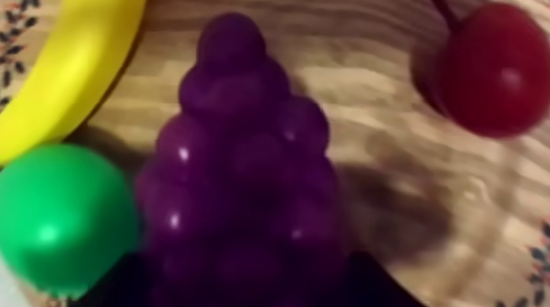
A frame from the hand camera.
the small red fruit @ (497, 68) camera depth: 118 millimetres
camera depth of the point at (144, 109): 183 millimetres
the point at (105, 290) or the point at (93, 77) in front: the point at (105, 290)
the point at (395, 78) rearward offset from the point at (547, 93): 47 millimetres
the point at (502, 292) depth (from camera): 167 millimetres
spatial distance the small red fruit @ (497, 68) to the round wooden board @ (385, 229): 84 millimetres
